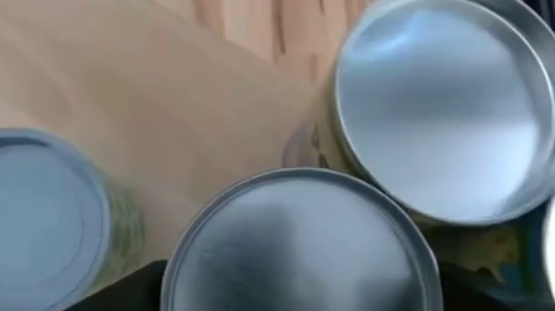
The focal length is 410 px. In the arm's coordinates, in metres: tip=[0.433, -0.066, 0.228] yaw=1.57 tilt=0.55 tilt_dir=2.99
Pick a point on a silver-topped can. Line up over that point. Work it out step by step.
Silver-topped can: pixel (301, 297)
Where the gripper would land: (304, 275)
Offset right in the image ≈ -0.004 m
Offset up in the image ≈ -0.006 m
Image right, in the arm's axes = (cos(yaw), sin(yaw)) = (cos(1.57), sin(1.57)) = (0.001, 1.000)
Image up, in the arm's axes = (-sin(yaw), cos(yaw)) = (-1.000, 0.001)
Move = offset right * image right + offset up * image up = -0.004 * (0.001, 1.000) + (-0.006) * (-1.000, 0.001) = (0.006, -0.004) m
New position = tip + move = (0.433, -0.066) + (0.006, -0.004) = (0.439, -0.070) m
Length of the move = sqrt(0.006^2 + (-0.004)^2) = 0.007 m
Lined up before the move (within 0.02 m)? 0.007 < 0.02, so yes
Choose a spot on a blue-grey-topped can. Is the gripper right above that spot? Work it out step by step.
Blue-grey-topped can: pixel (4, 226)
Where the gripper would land: (304, 275)
Offset right in the image ≈ -0.096 m
Offset up in the image ≈ 0.016 m
Image right, in the arm's axes = (cos(yaw), sin(yaw)) = (cos(1.57), sin(1.57)) = (0.001, 1.000)
Image up, in the arm's axes = (-sin(yaw), cos(yaw)) = (-1.000, 0.001)
Move = offset right * image right + offset up * image up = -0.096 * (0.001, 1.000) + 0.016 * (-1.000, 0.001) = (-0.016, -0.096) m
New position = tip + move = (0.433, -0.066) + (-0.016, -0.096) = (0.417, -0.162) m
Length of the move = sqrt((-0.016)^2 + (-0.096)^2) = 0.097 m
Lined up (within 0.02 m)? 0.097 >= 0.02, so no
